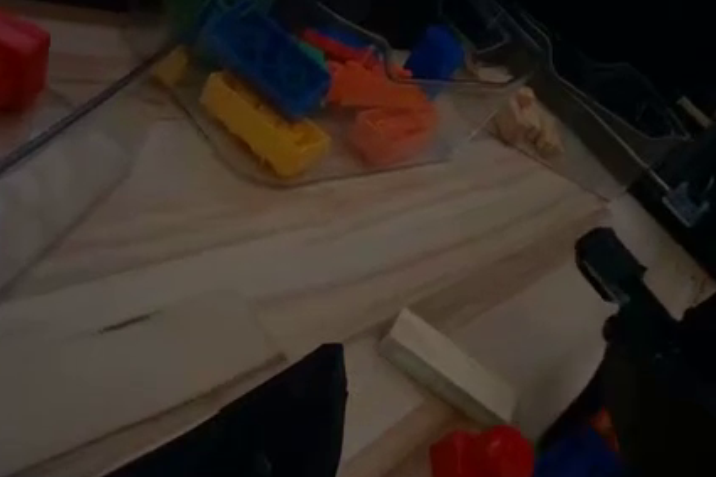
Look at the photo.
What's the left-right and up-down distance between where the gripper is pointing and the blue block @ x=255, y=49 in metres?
0.108 to the left / 0.070 up
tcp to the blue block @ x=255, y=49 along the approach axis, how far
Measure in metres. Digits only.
0.229
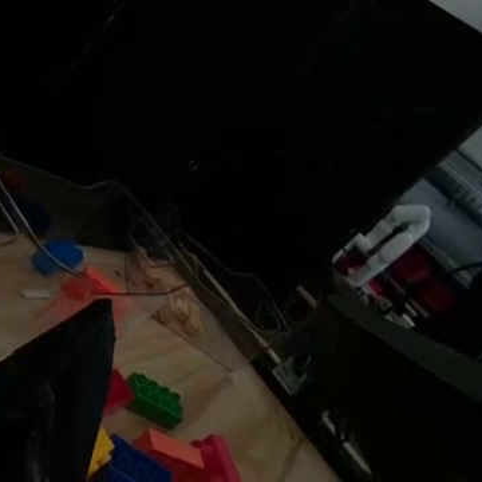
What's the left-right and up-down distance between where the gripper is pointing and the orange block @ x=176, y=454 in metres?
0.015 to the left / 0.242 down
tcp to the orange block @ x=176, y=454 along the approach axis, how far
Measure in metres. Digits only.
0.193
